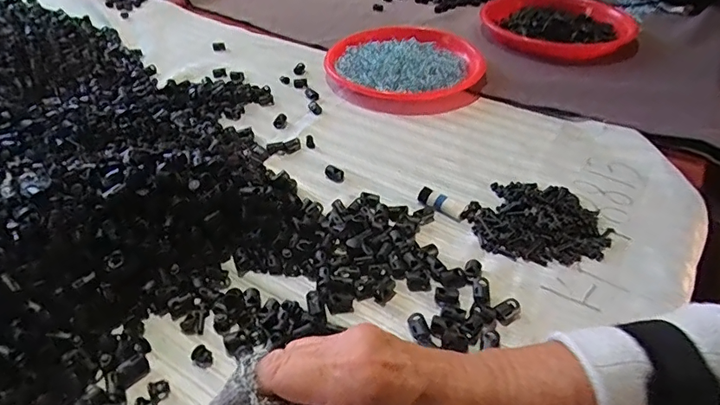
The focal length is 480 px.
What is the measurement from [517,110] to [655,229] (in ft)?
0.759

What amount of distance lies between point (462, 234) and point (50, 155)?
448 millimetres

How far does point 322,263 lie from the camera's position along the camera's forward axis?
0.417 metres

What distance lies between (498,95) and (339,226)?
1.056 ft

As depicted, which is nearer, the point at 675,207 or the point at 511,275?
the point at 511,275

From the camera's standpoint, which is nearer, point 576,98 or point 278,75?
point 576,98

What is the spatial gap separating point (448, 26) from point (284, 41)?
27.8 centimetres

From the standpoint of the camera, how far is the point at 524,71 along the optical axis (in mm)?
645

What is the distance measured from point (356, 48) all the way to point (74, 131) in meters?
0.388

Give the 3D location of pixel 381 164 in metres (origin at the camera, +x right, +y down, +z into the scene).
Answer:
(0.024, -0.042, 0.538)

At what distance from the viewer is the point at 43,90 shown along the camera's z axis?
62.0 cm

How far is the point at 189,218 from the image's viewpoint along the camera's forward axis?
42.5 centimetres

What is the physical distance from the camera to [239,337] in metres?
0.367

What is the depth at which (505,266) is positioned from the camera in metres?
0.423

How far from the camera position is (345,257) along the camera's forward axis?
420mm

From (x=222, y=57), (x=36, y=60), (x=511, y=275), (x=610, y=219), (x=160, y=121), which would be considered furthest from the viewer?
(x=222, y=57)

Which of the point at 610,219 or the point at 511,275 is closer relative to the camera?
the point at 511,275

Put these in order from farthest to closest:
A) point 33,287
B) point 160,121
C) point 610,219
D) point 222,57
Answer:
point 222,57 > point 160,121 > point 610,219 > point 33,287

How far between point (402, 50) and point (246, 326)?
48.1 cm

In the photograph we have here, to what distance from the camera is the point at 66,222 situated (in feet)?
1.277

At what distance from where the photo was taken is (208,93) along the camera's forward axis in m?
0.624

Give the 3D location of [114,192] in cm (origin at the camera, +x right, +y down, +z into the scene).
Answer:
(-20.9, -0.8, 40.9)

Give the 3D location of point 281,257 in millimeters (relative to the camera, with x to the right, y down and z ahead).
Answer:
(-69, 48, 422)
